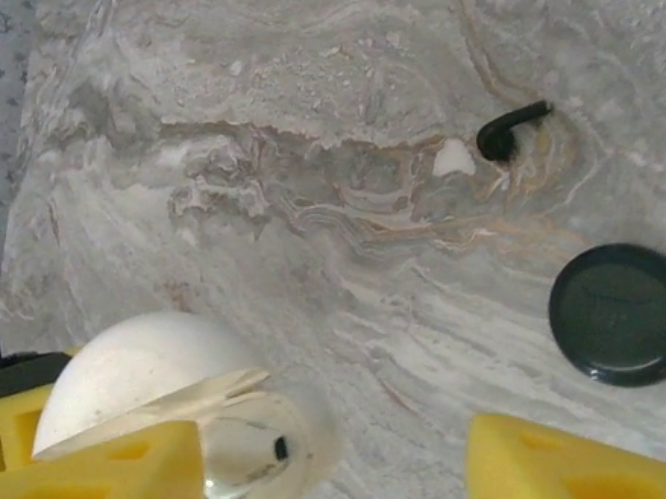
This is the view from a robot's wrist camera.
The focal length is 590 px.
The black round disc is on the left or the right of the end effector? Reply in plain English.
Easy: right.

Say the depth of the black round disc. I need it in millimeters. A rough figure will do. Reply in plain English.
The camera is 197 millimetres from the black round disc.

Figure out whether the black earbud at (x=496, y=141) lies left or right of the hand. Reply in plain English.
Hmm, right.

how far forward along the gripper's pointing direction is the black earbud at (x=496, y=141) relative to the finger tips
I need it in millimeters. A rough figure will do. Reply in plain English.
About 170 millimetres.

